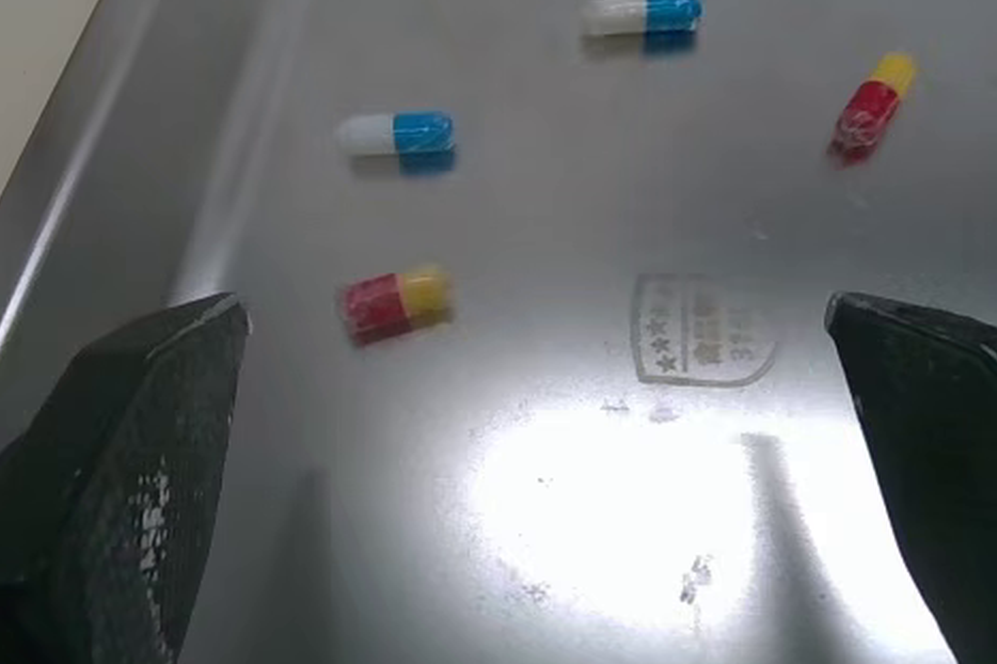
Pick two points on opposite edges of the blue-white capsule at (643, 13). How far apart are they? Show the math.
True span ≈ 2.3 cm
Edge pixels: (583, 16), (700, 11)
Span in pixels = sqrt((700 - 583)^2 + (16 - 11)^2) = 117 px
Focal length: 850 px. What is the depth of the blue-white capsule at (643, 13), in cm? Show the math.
Depth = focal length * true span / span in pixels = 850 * 2.3 / 117 = 16.7 cm
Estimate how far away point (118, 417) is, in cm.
6.5
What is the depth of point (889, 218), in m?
0.141
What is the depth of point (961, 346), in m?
0.077
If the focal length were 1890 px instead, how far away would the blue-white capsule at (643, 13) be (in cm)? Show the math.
Depth = focal length * true span / span in pixels = 1890 * 2.3 / 117 = 37.2 cm
